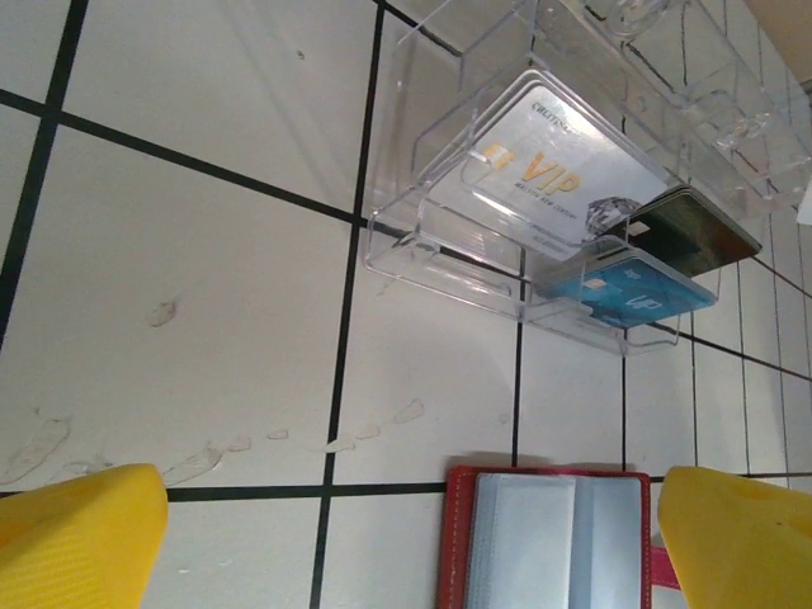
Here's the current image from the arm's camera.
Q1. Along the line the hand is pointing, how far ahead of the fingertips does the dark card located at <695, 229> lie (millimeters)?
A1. 153

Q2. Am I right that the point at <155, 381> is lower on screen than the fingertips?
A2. No.

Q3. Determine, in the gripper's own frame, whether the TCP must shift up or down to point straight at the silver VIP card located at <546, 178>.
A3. up

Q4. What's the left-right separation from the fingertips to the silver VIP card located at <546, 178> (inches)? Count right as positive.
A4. +2.0

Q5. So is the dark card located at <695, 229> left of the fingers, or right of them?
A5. right

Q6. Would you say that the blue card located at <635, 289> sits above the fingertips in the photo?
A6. Yes.

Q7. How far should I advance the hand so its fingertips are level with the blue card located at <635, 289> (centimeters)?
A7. 15.7

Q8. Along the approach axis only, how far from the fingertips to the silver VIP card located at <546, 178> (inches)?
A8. 4.7

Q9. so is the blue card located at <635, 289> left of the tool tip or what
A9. No.

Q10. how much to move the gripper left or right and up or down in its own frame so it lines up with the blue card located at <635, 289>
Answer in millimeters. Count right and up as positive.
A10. +112, -30

